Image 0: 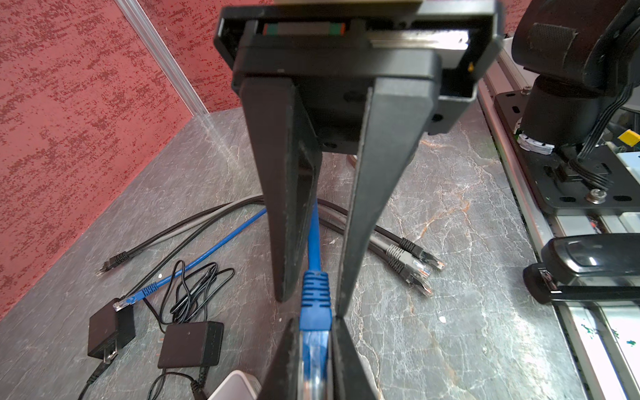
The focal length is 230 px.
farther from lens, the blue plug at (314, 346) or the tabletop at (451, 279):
tabletop
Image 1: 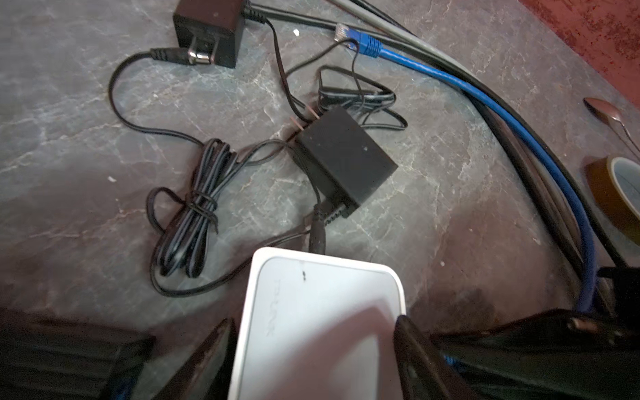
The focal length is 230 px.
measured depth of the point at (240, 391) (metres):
0.08
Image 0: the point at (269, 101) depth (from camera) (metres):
0.08
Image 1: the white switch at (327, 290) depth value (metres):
0.10
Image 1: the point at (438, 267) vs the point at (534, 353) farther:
point at (438, 267)
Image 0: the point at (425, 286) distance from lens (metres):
0.21
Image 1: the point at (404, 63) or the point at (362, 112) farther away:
point at (404, 63)
